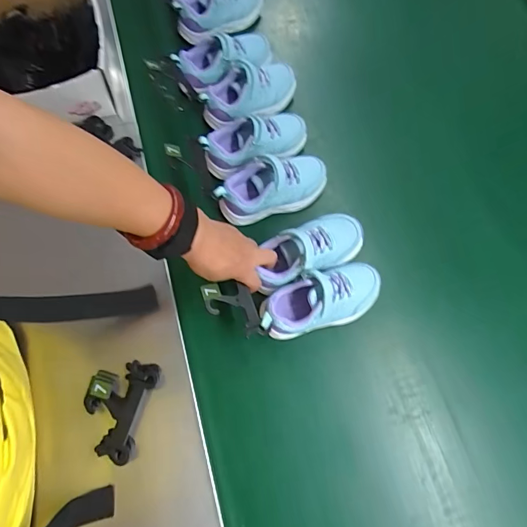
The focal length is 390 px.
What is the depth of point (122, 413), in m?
0.46
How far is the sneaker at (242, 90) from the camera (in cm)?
60.8
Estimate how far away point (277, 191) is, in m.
0.53
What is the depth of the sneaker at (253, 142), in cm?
58.4
